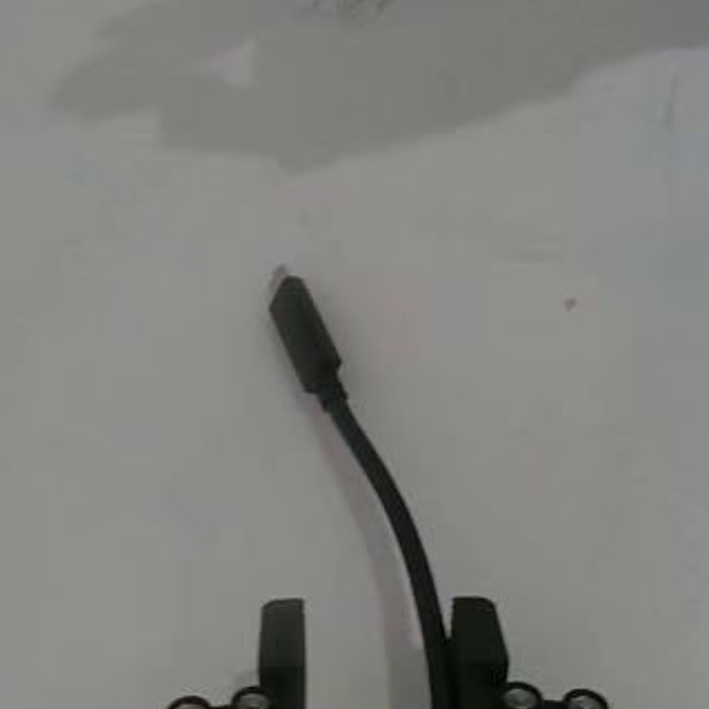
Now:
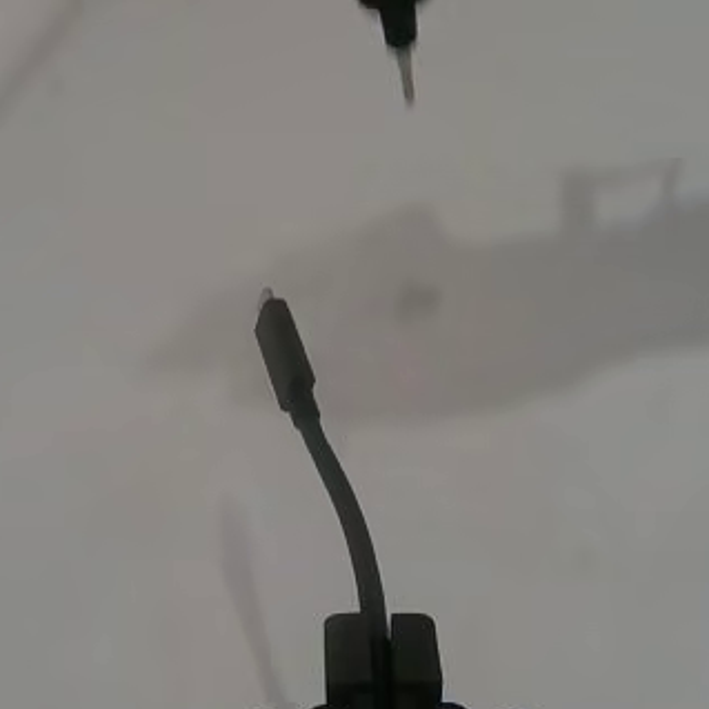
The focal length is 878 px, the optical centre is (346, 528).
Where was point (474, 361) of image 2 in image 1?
[431, 67]
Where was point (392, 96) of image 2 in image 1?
out of view
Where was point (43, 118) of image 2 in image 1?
out of view
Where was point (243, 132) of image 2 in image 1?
out of view
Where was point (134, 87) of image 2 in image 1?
out of view
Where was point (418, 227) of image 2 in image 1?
out of view
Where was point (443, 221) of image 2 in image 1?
out of view
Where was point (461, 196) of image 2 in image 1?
out of view
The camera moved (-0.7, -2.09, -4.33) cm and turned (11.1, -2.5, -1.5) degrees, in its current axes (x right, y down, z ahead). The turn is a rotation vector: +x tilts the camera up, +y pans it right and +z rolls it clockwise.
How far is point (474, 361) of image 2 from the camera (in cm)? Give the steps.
Same point in image 1: (431, 67)
Lens distortion: small
Without the rotation = (431, 67) rotated by (-11.1, 2.5, 1.5) degrees = (471, 267)
Parallax in y = 267 − 361 = -94 px
Pixels from centre = 267 − 528 = -261 px
Depth = (focal length × move down − pixels from centre × move ahead) / parallax = (878 × (-2.09) − (-261) × (-4.33)) / (-94) = (-1835.02 − 1130.13) / (-94) = -2965.15 / (-94) = 31.5 cm
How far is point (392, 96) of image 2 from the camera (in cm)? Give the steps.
Same point in image 1: out of view, so can't triangulate
Depth ≈ 41.4 cm
